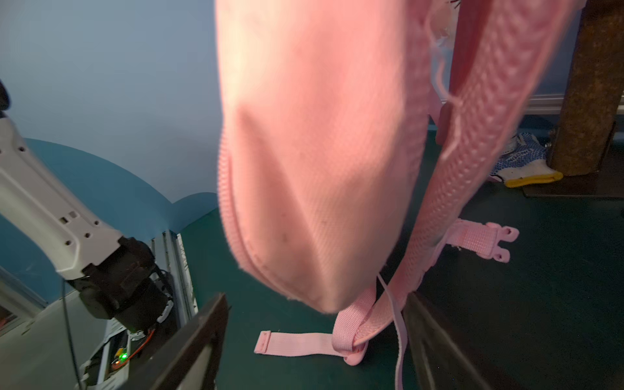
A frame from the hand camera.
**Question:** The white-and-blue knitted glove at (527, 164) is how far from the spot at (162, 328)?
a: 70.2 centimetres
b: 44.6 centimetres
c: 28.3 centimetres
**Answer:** a

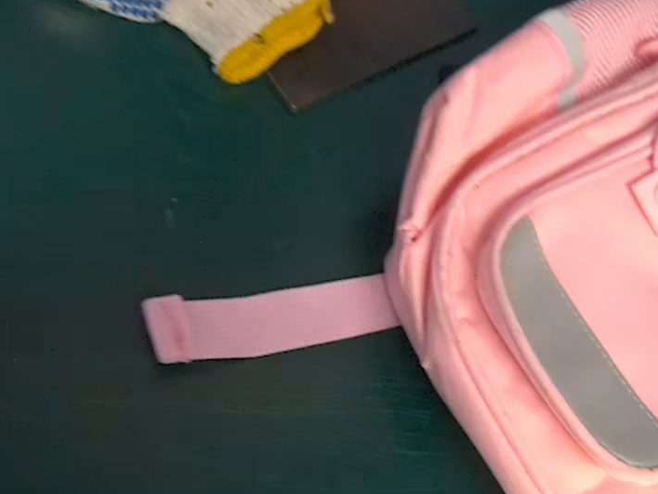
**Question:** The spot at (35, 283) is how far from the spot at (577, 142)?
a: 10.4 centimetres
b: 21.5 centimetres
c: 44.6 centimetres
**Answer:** b

